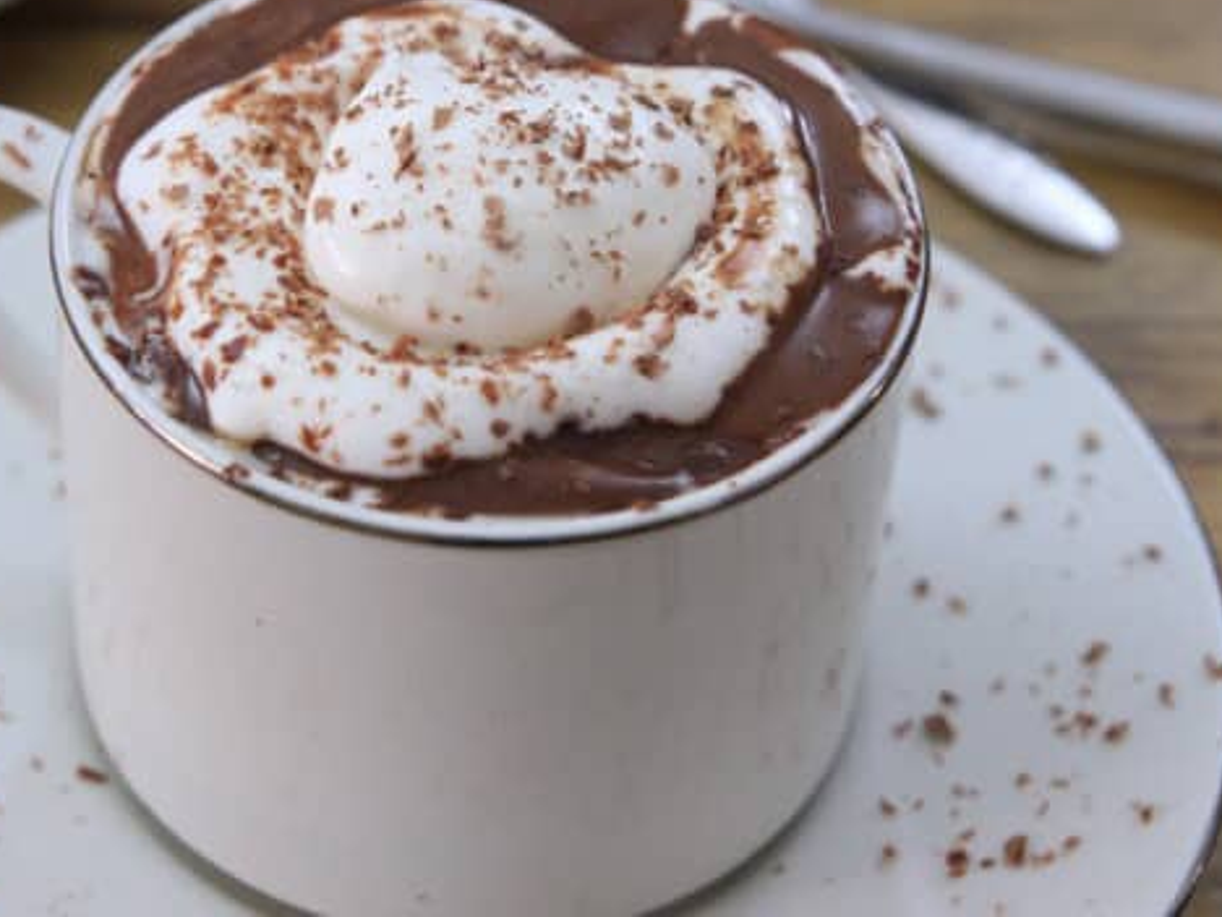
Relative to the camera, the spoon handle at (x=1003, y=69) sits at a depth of 18.3 inches.
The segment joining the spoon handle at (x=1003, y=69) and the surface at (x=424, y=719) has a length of 6.5 inches.
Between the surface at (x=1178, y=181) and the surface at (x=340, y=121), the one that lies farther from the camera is the surface at (x=1178, y=181).
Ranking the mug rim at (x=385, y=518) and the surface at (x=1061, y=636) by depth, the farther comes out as the surface at (x=1061, y=636).
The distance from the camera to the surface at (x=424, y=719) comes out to 13.0 inches.
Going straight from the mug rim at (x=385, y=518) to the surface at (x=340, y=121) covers 1.8 inches.
